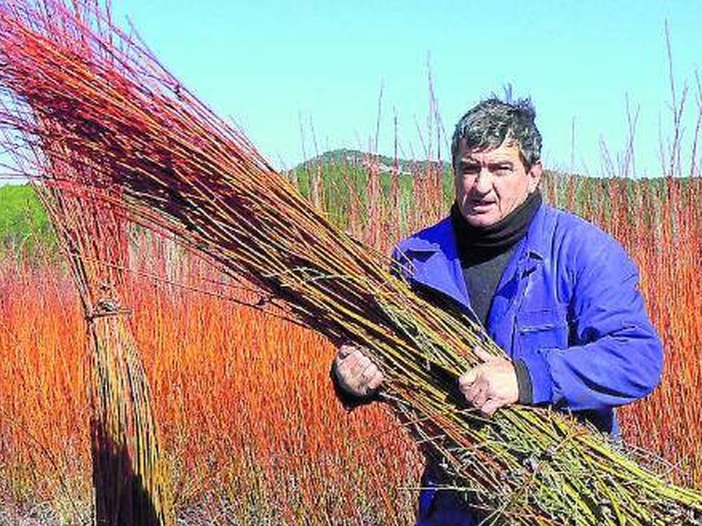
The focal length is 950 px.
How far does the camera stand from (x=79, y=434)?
15.6 feet

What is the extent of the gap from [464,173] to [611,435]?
597 millimetres

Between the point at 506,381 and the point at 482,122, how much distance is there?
528 millimetres

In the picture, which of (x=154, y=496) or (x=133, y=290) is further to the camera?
(x=133, y=290)

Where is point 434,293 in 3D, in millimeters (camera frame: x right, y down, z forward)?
(169, 62, 1935)

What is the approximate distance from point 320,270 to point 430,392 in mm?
324

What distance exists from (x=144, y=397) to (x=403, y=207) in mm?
1456

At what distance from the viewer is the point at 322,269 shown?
74.9 inches

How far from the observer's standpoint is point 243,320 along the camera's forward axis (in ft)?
14.1

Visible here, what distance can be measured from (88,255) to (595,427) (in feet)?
5.35

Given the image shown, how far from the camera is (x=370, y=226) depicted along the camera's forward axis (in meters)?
3.91

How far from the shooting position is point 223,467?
441 centimetres

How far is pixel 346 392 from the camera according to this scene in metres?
1.88

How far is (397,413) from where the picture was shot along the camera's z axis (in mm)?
1936

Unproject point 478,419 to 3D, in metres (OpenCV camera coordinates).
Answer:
(0.24, 0.30, 1.80)

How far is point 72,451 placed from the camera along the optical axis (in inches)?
184

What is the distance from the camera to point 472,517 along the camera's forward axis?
1.97 metres

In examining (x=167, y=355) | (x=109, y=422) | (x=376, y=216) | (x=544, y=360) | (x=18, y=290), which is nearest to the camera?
(x=544, y=360)

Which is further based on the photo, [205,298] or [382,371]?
[205,298]

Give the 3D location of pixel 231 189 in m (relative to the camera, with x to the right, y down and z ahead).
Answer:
(-0.24, -0.15, 1.91)

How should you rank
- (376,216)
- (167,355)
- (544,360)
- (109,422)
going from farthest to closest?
(167,355) → (376,216) → (109,422) → (544,360)

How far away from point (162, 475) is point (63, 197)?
3.04 feet

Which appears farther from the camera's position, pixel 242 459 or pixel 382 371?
pixel 242 459
